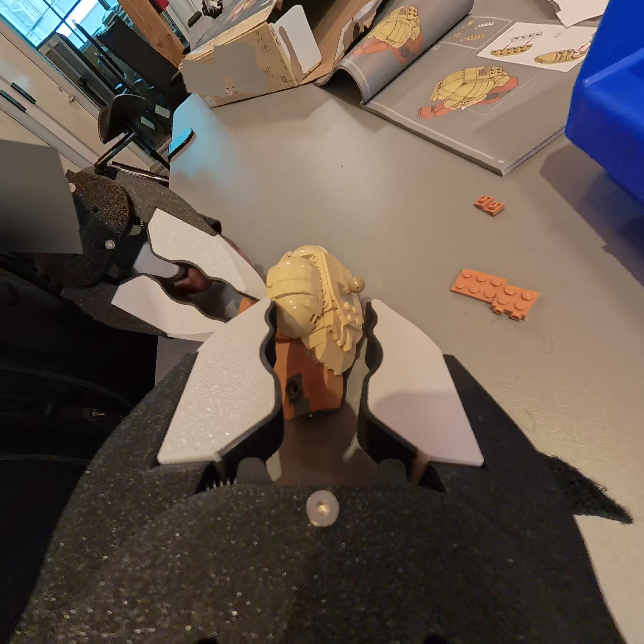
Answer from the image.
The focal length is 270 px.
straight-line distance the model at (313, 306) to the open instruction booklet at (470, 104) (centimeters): 22.0
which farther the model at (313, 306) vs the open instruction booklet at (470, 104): open instruction booklet
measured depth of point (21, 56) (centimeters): 263.0
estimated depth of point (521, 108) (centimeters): 19.3
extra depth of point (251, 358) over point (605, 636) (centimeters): 5.0
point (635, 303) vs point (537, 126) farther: point (537, 126)
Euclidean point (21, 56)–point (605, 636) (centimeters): 473.9
